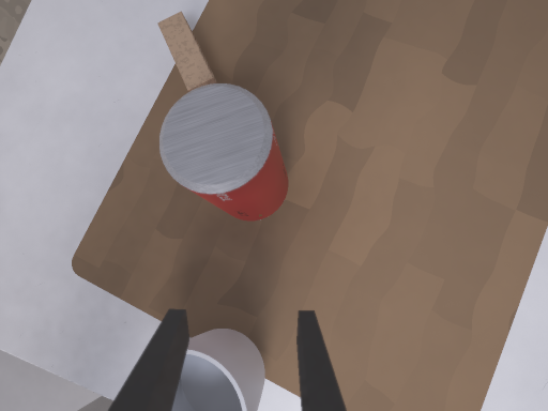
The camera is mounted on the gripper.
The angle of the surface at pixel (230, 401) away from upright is 90°.
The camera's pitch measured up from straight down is 12°.
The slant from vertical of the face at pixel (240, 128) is 90°.
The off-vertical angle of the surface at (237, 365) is 2°.
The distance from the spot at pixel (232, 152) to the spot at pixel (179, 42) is 16 cm.
